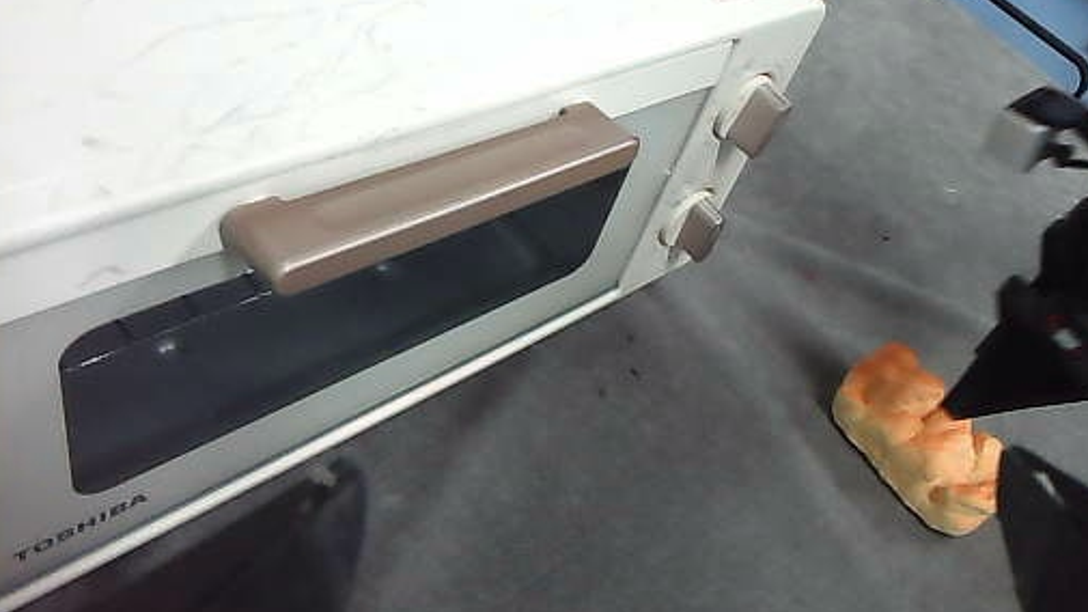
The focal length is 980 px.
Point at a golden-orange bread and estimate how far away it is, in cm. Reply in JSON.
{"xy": [929, 451], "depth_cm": 50.2}
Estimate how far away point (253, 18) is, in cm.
29.4
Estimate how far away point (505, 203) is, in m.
0.302
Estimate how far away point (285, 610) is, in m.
0.100
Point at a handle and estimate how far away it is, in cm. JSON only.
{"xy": [302, 244], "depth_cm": 25.8}
